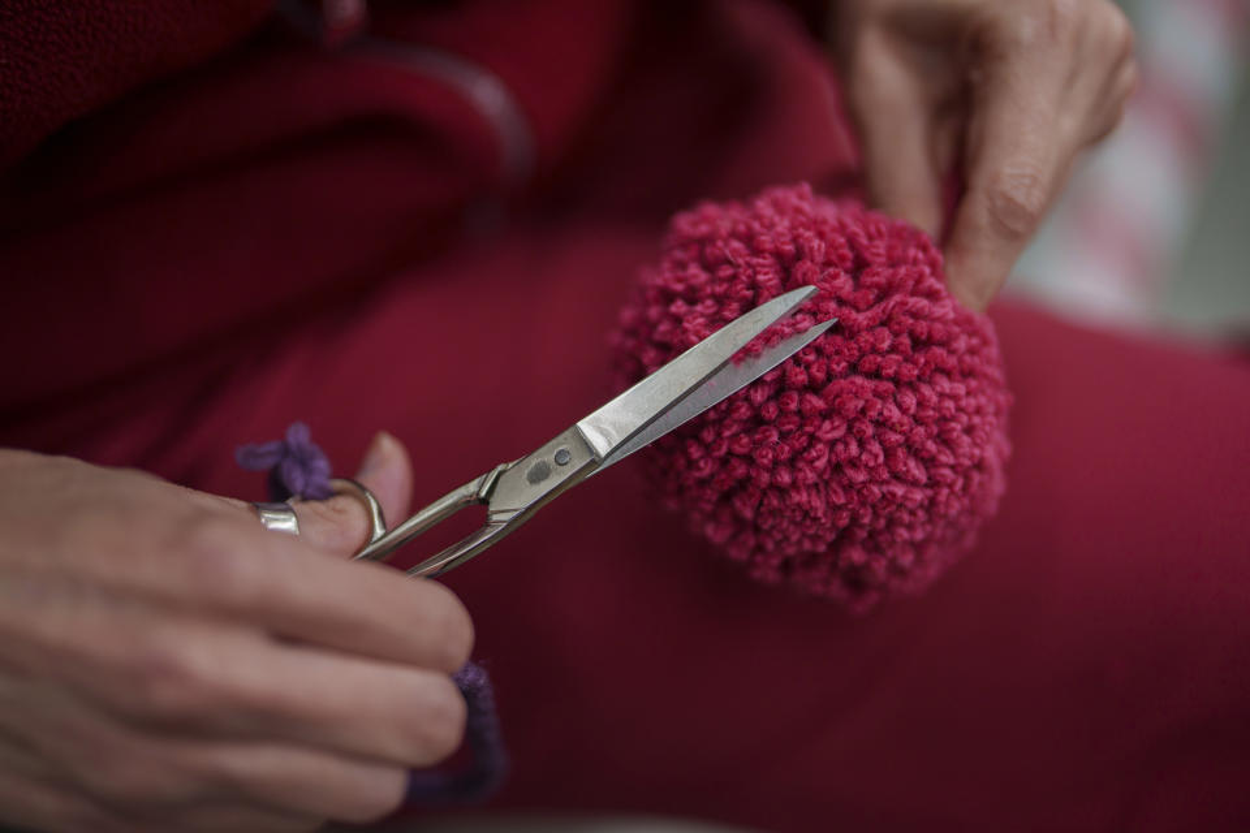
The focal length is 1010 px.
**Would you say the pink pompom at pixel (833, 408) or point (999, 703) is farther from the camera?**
point (999, 703)

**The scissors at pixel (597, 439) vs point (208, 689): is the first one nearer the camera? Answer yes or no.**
No.

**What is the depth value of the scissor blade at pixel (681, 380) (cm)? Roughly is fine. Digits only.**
22

